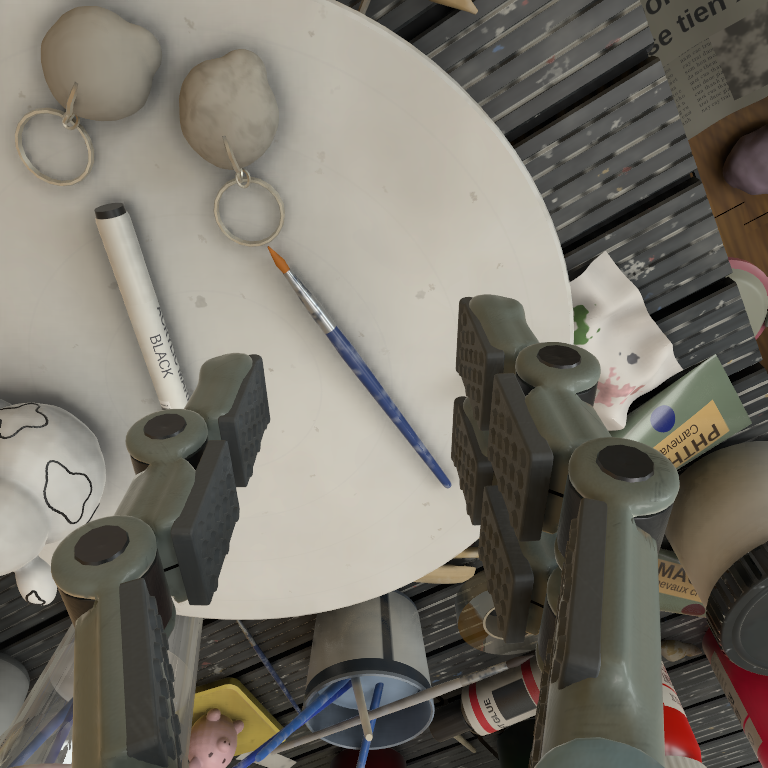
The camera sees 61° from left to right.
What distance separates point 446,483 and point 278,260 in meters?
0.126

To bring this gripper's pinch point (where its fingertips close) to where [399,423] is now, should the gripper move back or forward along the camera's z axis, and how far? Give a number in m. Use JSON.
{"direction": "forward", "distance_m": 0.124}

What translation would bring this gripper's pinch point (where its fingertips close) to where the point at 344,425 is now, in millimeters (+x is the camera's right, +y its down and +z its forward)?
(-12, 13, 131)

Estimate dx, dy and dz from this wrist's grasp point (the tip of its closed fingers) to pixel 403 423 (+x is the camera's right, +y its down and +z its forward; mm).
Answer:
(13, 12, 125)

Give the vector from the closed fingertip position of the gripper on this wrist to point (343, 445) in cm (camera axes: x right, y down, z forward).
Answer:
(-1.2, 2.2, 13.6)

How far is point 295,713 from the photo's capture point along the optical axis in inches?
19.27

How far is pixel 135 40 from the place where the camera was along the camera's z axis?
0.612ft

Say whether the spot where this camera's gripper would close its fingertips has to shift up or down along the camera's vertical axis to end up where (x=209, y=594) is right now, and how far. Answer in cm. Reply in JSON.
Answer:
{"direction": "down", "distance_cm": 3.1}

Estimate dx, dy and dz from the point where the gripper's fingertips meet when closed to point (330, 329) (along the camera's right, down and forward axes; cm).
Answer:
(-1.5, -2.5, 9.9)

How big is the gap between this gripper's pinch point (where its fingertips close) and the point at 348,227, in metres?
0.104

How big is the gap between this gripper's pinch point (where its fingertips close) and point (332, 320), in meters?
0.105

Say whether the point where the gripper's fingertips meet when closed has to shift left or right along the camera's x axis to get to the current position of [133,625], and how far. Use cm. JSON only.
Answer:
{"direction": "left", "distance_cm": 2.8}

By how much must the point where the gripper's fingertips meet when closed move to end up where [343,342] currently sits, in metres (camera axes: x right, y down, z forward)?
(-0.010, -0.020, 0.103)

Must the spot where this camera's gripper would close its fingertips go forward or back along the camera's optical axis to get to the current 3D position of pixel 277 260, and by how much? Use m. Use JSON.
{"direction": "forward", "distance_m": 0.085}

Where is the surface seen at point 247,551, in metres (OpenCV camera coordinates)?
(-0.067, 0.082, 0.315)

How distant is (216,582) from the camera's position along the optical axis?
4.37 inches

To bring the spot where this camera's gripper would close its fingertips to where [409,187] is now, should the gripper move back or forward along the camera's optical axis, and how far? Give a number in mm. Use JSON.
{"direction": "forward", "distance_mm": 78}

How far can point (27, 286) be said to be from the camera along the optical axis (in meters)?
0.238
